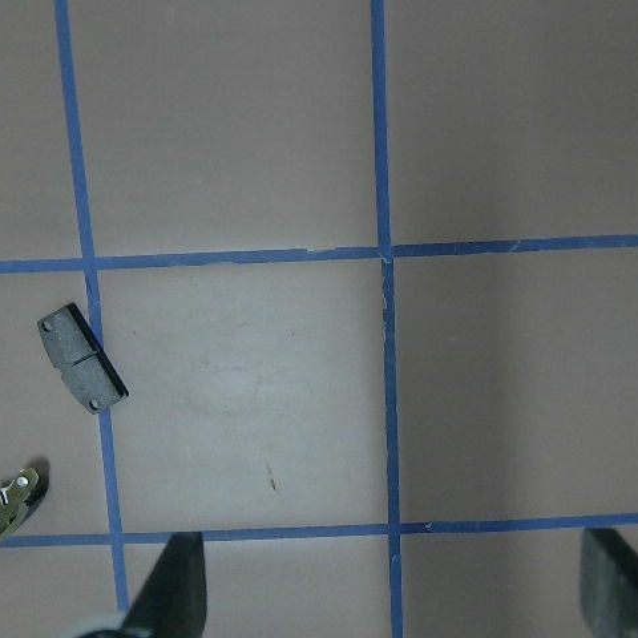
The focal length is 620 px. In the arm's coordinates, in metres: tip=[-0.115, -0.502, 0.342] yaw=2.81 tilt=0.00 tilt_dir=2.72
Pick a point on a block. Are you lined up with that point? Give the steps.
Block: pixel (80, 360)
Spot straight below the gripper: (357, 343)
Gap right in the picture: about -0.226 m
Gap up in the picture: about -0.008 m
Picture right, in the arm's axes = (cos(yaw), sin(yaw)) = (cos(2.81), sin(2.81)) = (-0.946, 0.326)
Picture up, in the arm's axes = (-sin(yaw), cos(yaw)) = (-0.326, -0.946)
Move = gap right * picture right + gap up * picture up = -0.226 * (-0.946, 0.326) + (-0.008) * (-0.326, -0.946) = (0.216, -0.066) m
Target = tip + move = (-0.115, -0.502) + (0.216, -0.066) = (0.101, -0.568) m
Length of the move = sqrt(0.216^2 + (-0.066)^2) = 0.226 m
Lined up (within 0.02 m)? 0.226 >= 0.02, so no
